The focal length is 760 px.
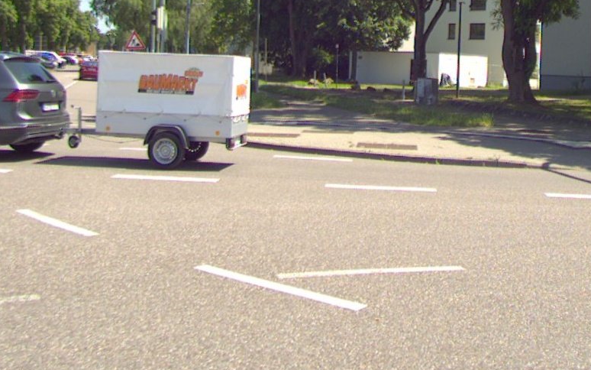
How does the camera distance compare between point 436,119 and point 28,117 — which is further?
point 436,119

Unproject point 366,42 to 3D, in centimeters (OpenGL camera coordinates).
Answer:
(659, 1247, -6806)

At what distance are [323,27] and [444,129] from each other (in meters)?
43.6

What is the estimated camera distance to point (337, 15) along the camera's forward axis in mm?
57478

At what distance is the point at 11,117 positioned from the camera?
11.5 metres

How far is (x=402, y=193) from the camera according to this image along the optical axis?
9401 mm

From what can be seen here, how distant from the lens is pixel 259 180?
10.3 metres

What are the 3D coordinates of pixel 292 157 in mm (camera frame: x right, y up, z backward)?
(-26, 471, -13406)

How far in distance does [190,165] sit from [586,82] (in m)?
41.5

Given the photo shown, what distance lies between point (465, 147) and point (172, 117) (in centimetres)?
637

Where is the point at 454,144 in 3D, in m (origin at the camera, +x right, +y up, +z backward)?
(3.37, 0.82, -15.83)

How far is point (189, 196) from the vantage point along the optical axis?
344 inches

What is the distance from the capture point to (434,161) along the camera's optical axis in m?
13.7

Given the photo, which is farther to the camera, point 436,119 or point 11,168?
point 436,119

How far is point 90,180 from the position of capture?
9.82 metres

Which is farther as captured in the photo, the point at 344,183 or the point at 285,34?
the point at 285,34

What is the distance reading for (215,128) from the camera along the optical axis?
11389mm

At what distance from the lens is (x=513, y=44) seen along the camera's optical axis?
2793 centimetres

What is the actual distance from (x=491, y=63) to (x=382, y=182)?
219ft

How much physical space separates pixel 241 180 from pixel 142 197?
1.95m

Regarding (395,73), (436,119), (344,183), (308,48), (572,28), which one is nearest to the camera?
(344,183)

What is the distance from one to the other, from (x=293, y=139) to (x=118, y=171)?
19.1 ft

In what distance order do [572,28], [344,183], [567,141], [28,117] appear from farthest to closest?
1. [572,28]
2. [567,141]
3. [28,117]
4. [344,183]
